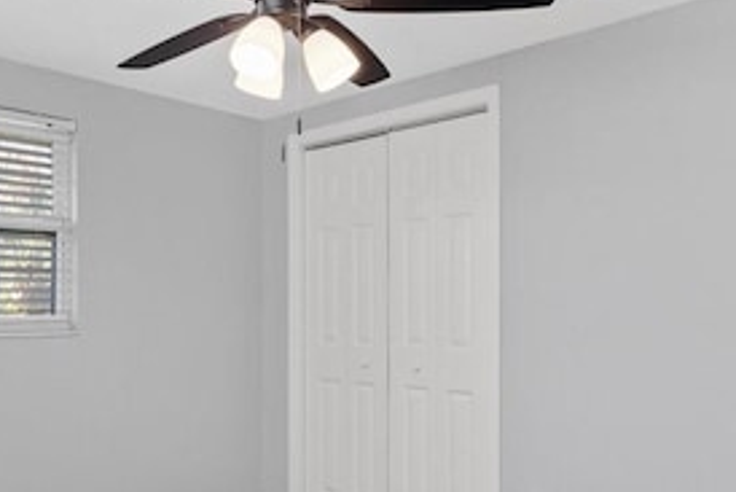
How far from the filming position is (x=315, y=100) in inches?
161

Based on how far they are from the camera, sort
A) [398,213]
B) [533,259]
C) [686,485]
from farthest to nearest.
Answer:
[398,213]
[533,259]
[686,485]

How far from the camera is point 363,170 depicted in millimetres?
3970

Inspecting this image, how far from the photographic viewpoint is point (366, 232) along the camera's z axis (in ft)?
12.9

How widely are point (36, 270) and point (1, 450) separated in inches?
32.0

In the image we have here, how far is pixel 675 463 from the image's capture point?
2.76 meters

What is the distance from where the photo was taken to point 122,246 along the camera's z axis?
3.72 metres

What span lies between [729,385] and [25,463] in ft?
9.56

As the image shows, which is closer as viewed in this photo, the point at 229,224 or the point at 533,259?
the point at 533,259

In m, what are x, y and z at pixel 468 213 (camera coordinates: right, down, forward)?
(0.46, -0.14, 3.50)

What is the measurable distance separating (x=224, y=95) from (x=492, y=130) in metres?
1.44

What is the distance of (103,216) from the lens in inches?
144

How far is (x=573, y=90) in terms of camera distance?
313cm

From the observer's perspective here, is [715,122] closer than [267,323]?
Yes

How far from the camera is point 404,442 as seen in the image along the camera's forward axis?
3709mm

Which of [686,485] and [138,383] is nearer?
[686,485]

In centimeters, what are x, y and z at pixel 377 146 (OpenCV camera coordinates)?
(4, -49, 391)

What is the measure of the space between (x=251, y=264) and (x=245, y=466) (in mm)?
1155

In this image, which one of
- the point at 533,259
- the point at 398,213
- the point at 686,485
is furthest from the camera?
the point at 398,213

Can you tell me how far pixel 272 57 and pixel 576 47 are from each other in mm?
1684

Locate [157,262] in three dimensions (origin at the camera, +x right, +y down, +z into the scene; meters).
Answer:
(-1.09, 0.09, 3.87)

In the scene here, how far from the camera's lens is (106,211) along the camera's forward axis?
3.66 m

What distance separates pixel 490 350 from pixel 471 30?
135 centimetres
